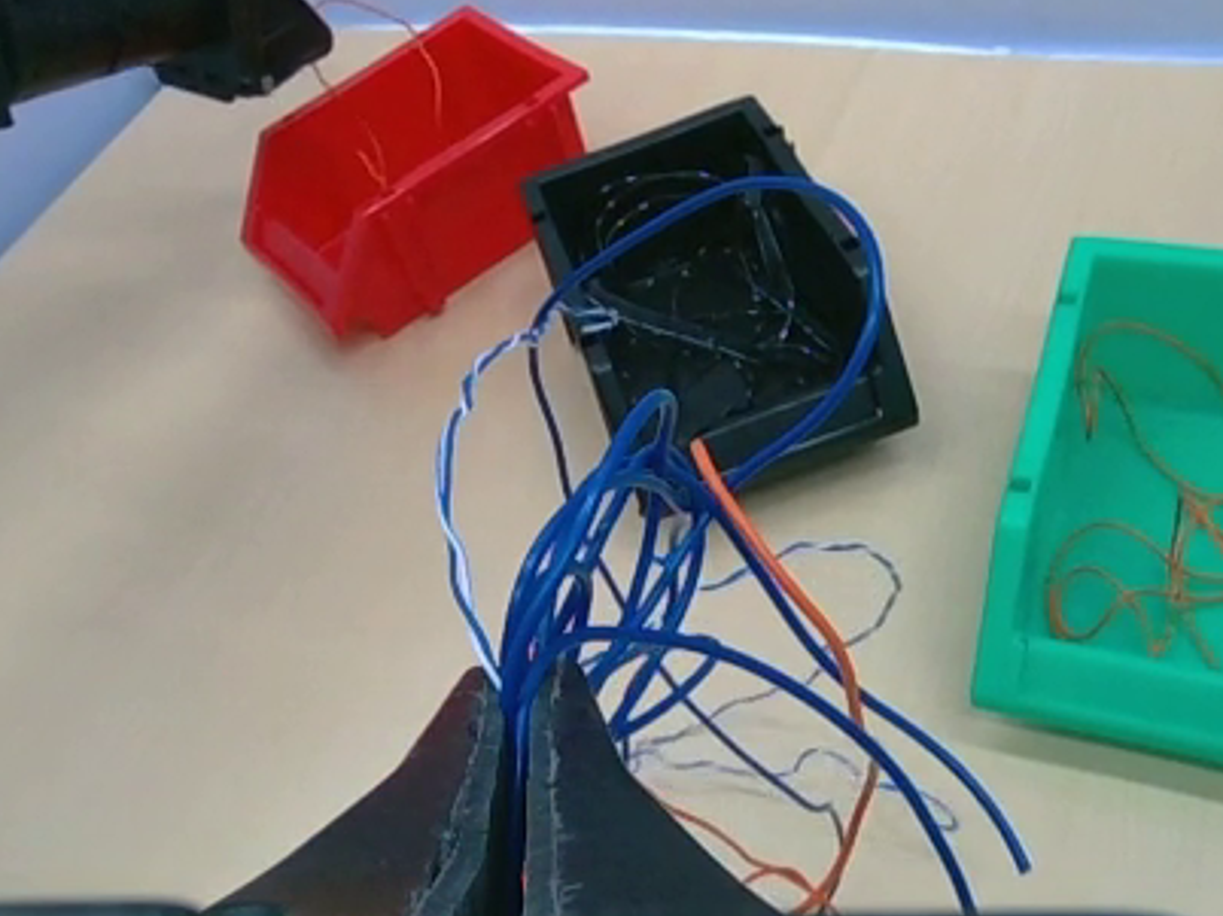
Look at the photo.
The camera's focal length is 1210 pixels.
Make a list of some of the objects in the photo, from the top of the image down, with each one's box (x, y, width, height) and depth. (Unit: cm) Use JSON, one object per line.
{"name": "red plastic bin", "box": [240, 9, 347, 329], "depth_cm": 58.0}
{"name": "black plastic bin", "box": [523, 97, 396, 384], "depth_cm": 55.1}

